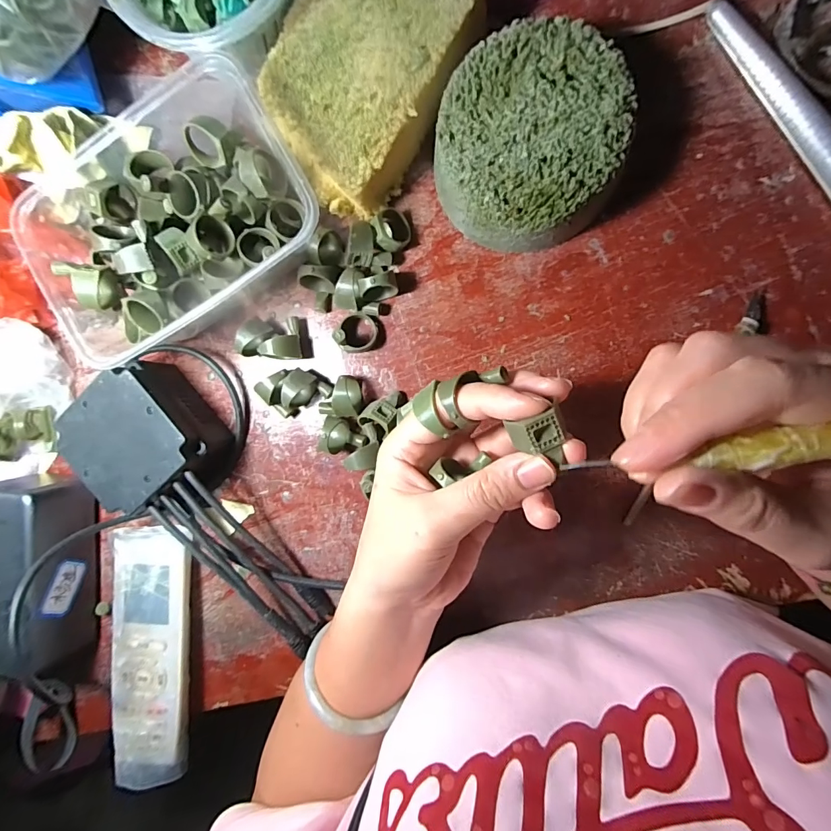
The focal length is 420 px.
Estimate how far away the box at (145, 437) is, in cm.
28.7
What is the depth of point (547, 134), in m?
0.22
